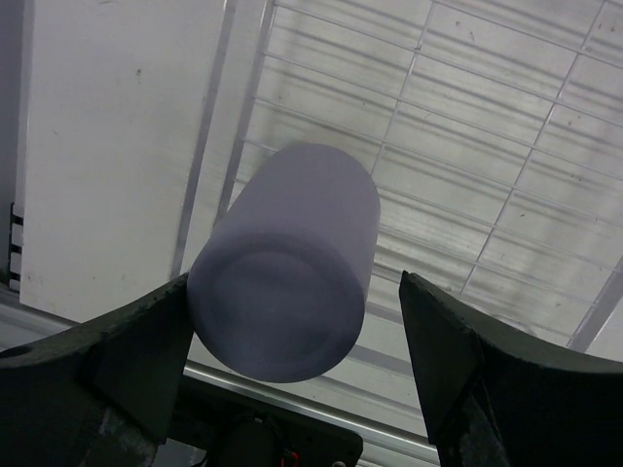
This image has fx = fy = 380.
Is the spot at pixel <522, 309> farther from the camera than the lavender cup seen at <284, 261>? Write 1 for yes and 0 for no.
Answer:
1
